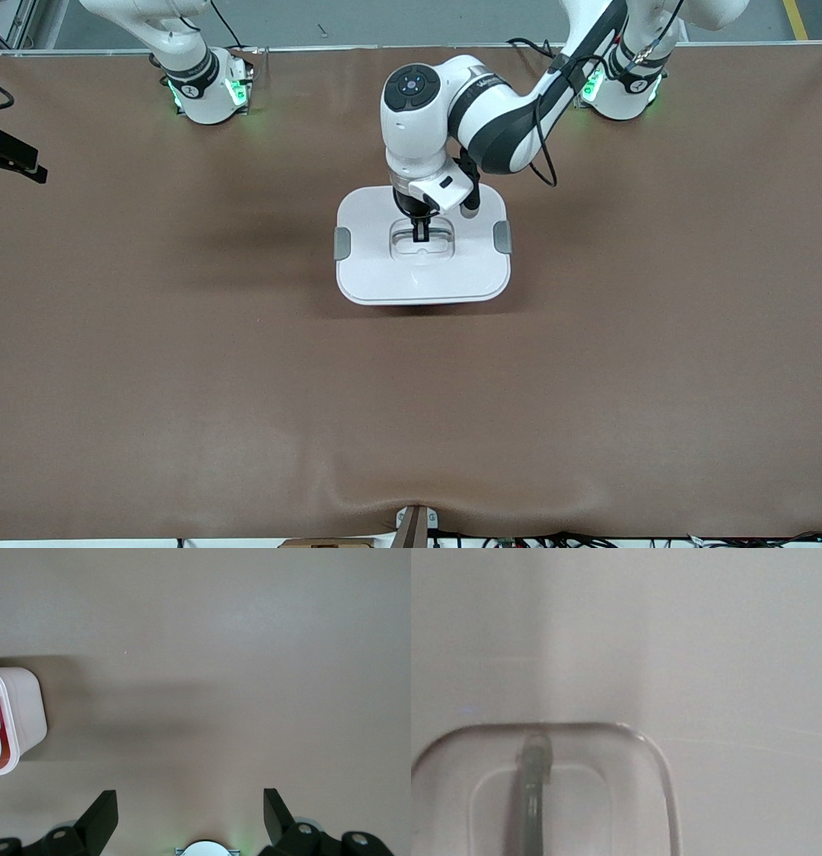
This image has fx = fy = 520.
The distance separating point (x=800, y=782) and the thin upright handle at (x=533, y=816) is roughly 10cm.
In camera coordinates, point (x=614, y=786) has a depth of 19cm.
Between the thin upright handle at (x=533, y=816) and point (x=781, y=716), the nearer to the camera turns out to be the thin upright handle at (x=533, y=816).
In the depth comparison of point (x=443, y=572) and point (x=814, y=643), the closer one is point (x=443, y=572).
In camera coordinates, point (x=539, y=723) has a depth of 19cm.
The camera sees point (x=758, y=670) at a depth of 20cm.
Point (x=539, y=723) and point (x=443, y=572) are 6cm apart.
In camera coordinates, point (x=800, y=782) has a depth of 20cm.
